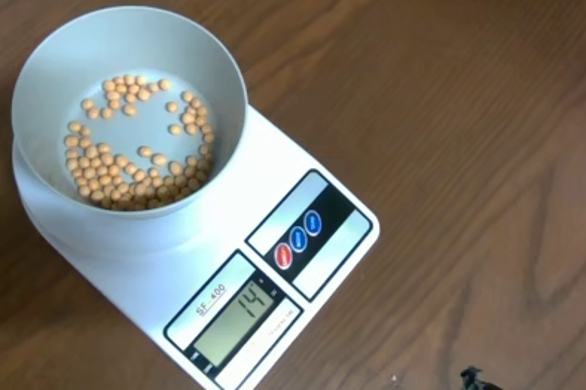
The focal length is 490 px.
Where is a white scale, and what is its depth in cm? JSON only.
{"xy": [220, 273], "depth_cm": 29.0}
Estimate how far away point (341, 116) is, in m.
0.349
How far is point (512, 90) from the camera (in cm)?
36.5
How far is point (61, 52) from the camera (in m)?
0.263
